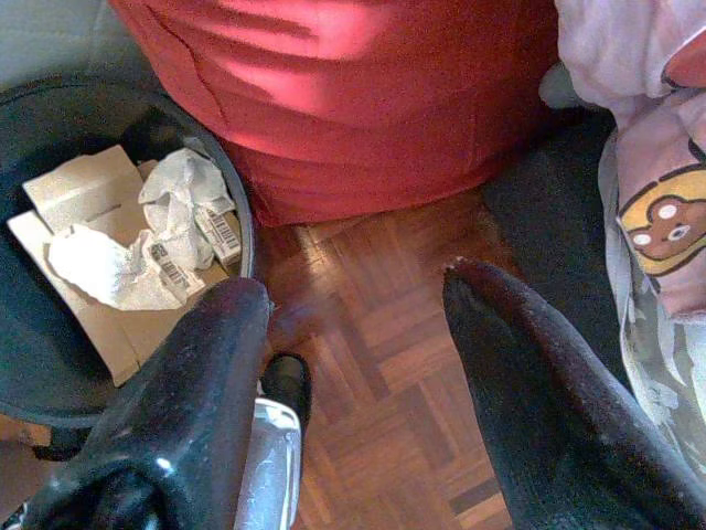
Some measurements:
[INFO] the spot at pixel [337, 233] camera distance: 0.64 m
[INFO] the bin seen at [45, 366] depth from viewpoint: 0.43 m
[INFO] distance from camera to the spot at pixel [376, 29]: 0.27 m
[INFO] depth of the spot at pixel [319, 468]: 0.65 m
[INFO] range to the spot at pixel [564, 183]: 0.41 m
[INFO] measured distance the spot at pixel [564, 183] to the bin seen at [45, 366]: 0.52 m
